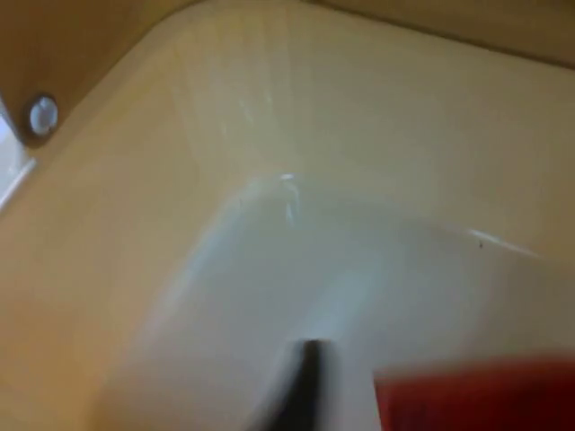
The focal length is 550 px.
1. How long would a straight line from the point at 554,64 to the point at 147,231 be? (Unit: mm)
210
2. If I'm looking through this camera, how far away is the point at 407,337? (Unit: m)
0.298
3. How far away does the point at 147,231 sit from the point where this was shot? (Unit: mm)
295
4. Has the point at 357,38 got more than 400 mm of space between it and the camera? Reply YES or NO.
NO
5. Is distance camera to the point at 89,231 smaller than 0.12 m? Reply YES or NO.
NO
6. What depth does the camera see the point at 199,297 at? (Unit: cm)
31.8
